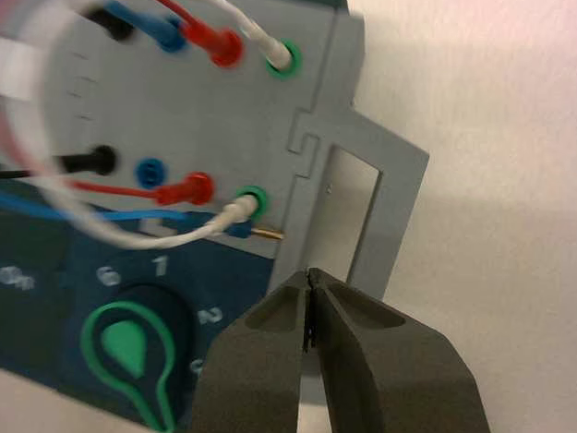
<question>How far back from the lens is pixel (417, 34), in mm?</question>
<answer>Its depth is about 215 mm.</answer>
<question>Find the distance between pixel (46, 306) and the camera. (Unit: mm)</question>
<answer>196 mm from the camera.</answer>
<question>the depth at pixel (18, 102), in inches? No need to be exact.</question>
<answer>Somewhere near 7 in.</answer>
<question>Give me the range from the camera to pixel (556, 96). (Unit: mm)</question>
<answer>It's about 208 mm away.</answer>
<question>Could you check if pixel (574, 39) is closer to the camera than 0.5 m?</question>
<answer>yep</answer>
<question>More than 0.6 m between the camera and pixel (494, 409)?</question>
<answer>nope</answer>
